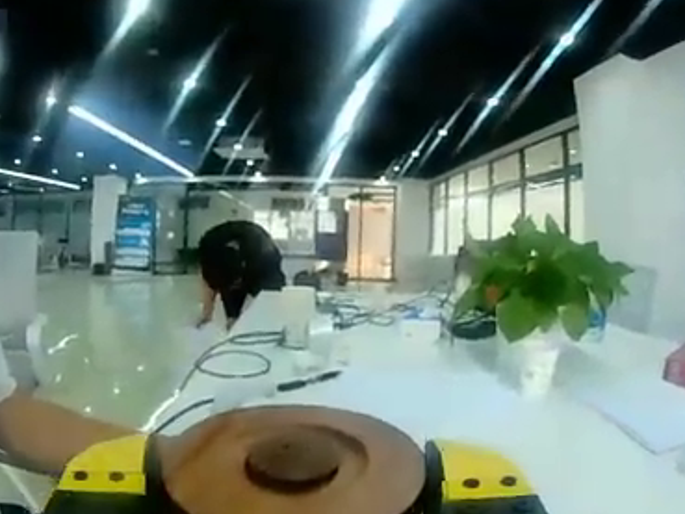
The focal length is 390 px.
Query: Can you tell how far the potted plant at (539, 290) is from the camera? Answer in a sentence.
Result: Seen from the camera, the potted plant at (539, 290) lies at a depth of 0.66 meters.
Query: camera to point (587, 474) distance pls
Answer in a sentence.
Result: As far as I can tell, point (587, 474) is 0.32 meters from the camera.
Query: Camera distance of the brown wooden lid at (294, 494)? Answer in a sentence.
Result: The brown wooden lid at (294, 494) sits 0.08 meters from the camera.
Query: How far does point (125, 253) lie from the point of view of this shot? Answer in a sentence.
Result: Point (125, 253) appears at a camera distance of 5.28 meters.
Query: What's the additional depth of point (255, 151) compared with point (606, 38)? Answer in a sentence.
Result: The depth gap between point (606, 38) and the farther point (255, 151) is 3.04 meters.
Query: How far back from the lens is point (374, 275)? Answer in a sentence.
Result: Seen from the camera, point (374, 275) lies at a depth of 5.79 meters.
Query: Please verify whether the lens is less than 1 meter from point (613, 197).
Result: No
